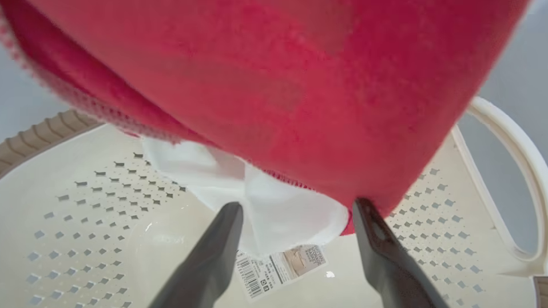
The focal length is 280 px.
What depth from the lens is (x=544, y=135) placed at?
275 mm

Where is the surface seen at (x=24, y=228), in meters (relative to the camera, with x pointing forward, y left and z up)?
(0.157, 0.132, -0.040)

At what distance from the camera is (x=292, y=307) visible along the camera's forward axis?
23.0cm

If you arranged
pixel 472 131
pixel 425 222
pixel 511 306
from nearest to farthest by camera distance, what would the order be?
pixel 511 306 → pixel 425 222 → pixel 472 131

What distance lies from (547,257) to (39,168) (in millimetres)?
248

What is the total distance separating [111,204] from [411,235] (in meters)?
0.216

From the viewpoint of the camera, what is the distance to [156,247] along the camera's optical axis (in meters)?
0.243

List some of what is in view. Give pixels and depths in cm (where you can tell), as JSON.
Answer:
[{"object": "clothes", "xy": [296, 62]}, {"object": "paper label", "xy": [278, 270], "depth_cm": 23.7}, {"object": "basket", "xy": [56, 234], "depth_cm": 17.6}]

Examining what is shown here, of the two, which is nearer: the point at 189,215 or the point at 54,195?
the point at 54,195

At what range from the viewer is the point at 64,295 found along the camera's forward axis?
18.7cm

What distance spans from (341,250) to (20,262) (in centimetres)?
21.4

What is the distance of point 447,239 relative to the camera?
17.2 centimetres

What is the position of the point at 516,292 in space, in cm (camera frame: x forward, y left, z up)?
(13.0, -12.9, -7.4)

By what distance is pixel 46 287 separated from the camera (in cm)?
17.6

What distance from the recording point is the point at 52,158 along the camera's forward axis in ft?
0.476

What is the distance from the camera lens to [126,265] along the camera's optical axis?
0.768ft

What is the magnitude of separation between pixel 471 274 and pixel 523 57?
0.299 m
